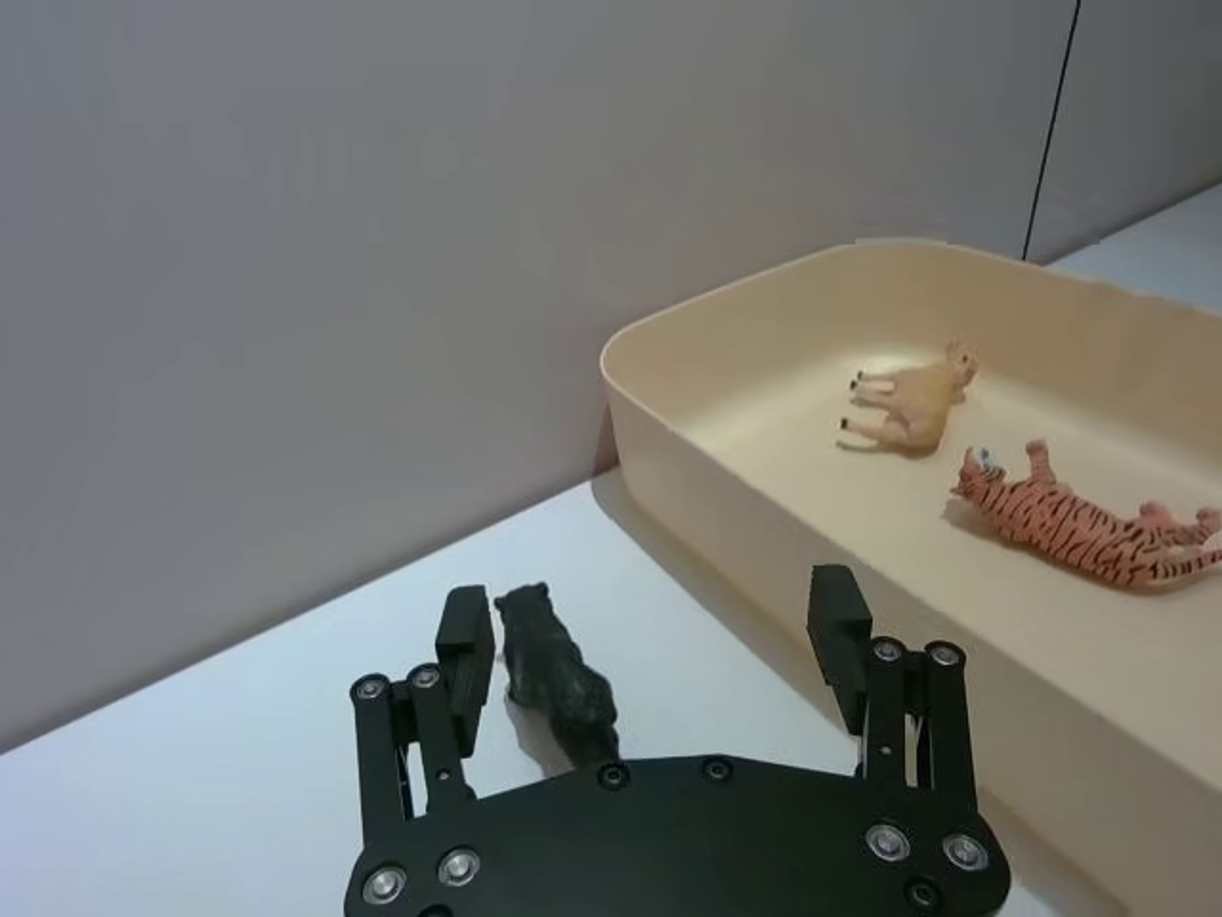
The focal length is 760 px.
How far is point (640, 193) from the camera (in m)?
0.35
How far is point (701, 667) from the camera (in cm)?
31.0
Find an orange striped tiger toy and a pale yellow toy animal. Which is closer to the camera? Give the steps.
Orange striped tiger toy: pixel (1037, 511), depth ≈ 33.3 cm
Pale yellow toy animal: pixel (923, 392), depth ≈ 40.8 cm
Depths: 33.3 < 40.8
Closer to the camera: orange striped tiger toy
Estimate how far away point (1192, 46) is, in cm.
58.1
